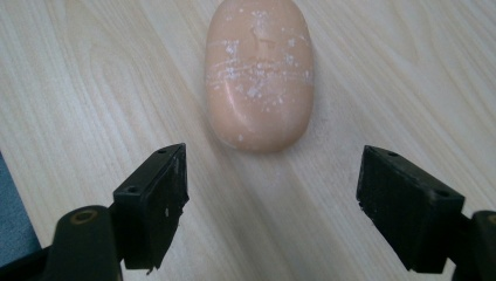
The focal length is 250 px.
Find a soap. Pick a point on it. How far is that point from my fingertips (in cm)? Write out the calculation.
Where the fingertips would meet: at (267, 159), depth ≈ 11.2 cm
Soap: at (259, 73), depth ≈ 12.6 cm
Ahead = object depth - fingertip depth = 12.6 - 11.2 = 1.4 cm
Right of the fingertips ≈ -0.3 cm
Down from the fingertips ≈ -4.2 cm
Straight-line distance = √(ahead² + right² + down²) = √(1.4² + (-0.3)² + (-4.2)²) = 4.4 cm
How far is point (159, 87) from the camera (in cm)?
15.0
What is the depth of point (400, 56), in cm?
15.8
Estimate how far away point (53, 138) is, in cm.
14.3
